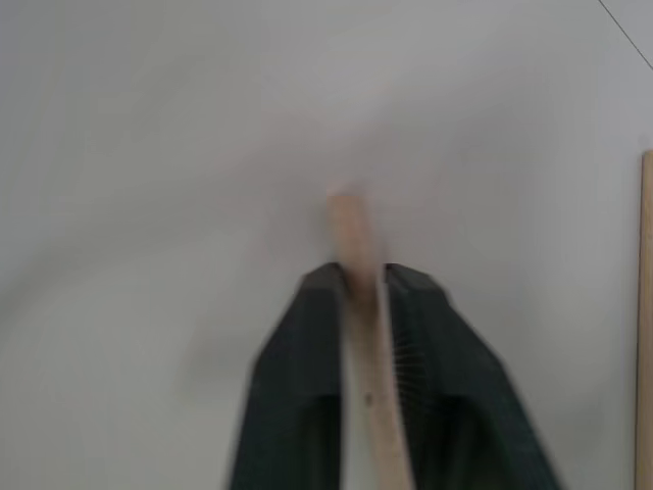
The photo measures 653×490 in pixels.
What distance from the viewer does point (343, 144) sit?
10.3cm

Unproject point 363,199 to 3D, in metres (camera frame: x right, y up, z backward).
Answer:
(0.010, 0.012, -0.104)

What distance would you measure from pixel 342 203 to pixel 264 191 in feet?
0.064

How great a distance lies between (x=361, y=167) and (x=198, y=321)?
56mm

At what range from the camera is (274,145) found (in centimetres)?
10.0

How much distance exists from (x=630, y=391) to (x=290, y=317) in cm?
11.7

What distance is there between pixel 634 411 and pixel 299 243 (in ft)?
0.387

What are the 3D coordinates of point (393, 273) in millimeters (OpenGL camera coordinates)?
(15, -6, -91)

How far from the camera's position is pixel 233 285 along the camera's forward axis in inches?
3.85

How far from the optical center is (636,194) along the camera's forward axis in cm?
12.7

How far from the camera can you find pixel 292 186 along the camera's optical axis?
0.330ft

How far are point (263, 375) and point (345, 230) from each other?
4.6 centimetres

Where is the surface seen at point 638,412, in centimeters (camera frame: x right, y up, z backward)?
(9.8, -5.2, -12.5)

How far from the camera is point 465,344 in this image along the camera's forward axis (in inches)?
2.72

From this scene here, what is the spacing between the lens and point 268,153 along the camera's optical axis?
0.327 feet

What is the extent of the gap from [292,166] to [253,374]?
2.09 inches

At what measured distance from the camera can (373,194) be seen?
10.4cm

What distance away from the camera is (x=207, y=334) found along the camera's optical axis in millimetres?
96
